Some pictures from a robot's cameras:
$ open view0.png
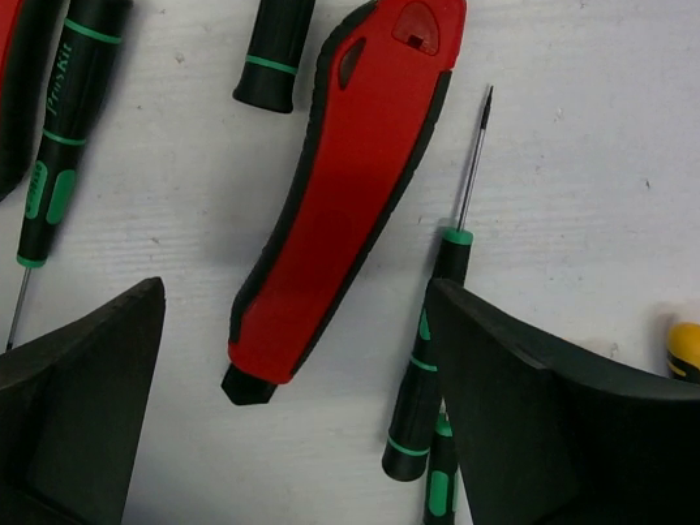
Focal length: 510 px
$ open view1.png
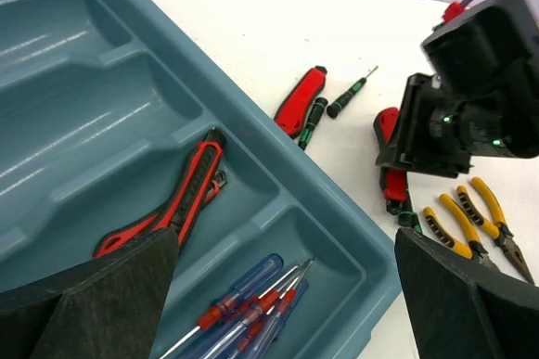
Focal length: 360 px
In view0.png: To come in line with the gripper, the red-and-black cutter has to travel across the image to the left.
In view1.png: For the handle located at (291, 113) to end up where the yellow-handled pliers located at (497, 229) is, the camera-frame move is 27.8cm right, 15.0cm down and 2.7cm forward.
